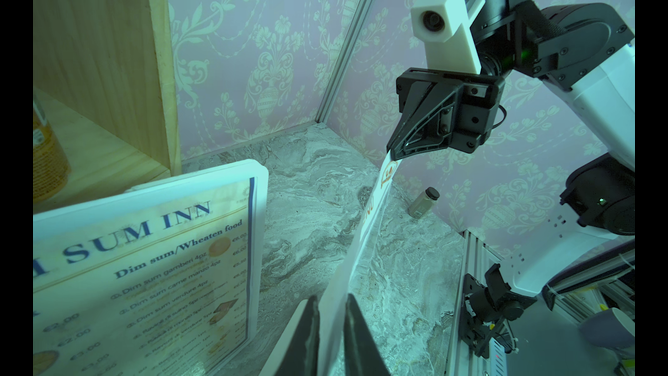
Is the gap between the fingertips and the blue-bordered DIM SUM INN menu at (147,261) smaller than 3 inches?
No.
